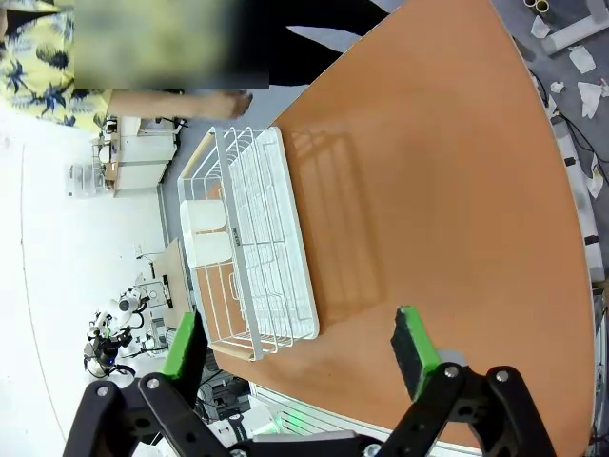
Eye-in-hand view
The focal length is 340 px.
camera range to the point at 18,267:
2847 mm
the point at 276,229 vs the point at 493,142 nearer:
The point at 493,142
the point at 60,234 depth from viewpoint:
3238 mm
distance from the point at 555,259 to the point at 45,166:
4569 mm
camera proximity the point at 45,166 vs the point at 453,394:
The point at 453,394
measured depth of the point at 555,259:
280 mm
